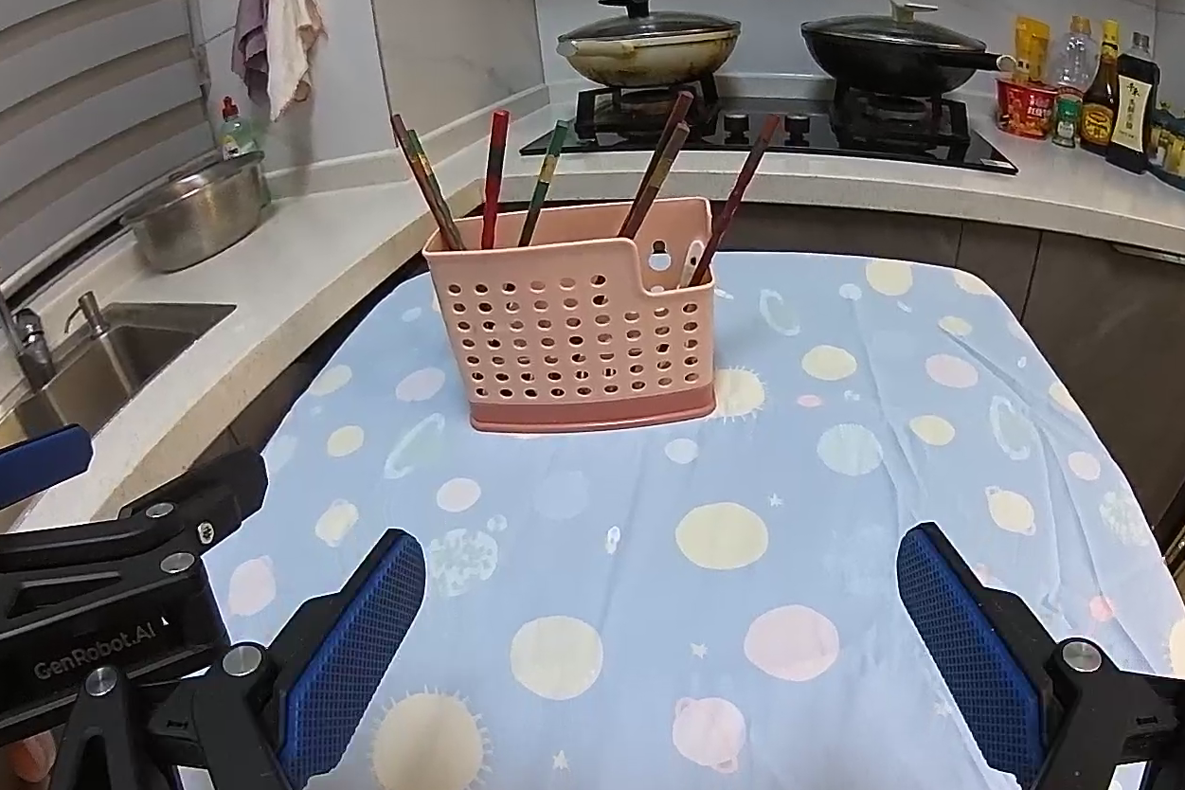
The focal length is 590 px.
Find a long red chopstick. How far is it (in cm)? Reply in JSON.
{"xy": [771, 126], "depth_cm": 36.4}
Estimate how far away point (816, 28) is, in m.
0.828
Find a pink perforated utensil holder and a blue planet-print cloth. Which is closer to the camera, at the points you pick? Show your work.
Pink perforated utensil holder: at (561, 331), depth ≈ 37.4 cm
Blue planet-print cloth: at (660, 720), depth ≈ 24.4 cm
Depths: 24.4 < 37.4
Answer: blue planet-print cloth
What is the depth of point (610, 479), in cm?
38.0
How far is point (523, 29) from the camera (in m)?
1.109
